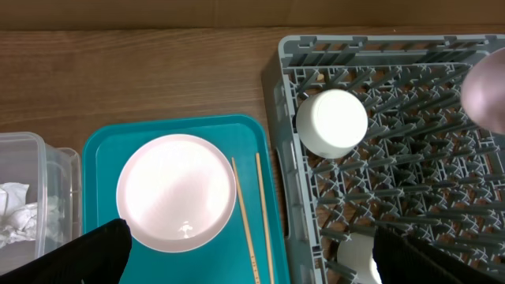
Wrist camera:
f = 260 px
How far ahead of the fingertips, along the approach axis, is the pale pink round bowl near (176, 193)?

27.4 centimeters.

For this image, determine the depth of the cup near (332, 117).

40.2 centimeters.

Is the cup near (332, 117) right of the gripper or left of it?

Right.

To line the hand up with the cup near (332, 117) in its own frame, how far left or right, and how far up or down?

12.3 centimeters to the right / 7.0 centimeters down.

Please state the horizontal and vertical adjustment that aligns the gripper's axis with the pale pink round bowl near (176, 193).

12.9 centimeters to the left / 19.1 centimeters down.

